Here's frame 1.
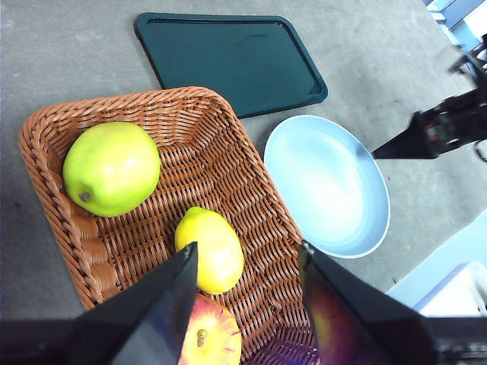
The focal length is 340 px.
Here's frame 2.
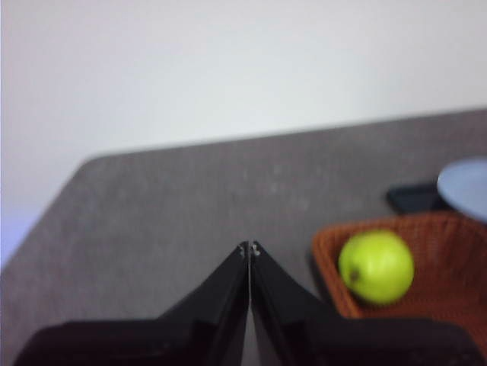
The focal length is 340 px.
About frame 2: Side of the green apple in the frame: right.
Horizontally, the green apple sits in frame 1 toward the left.
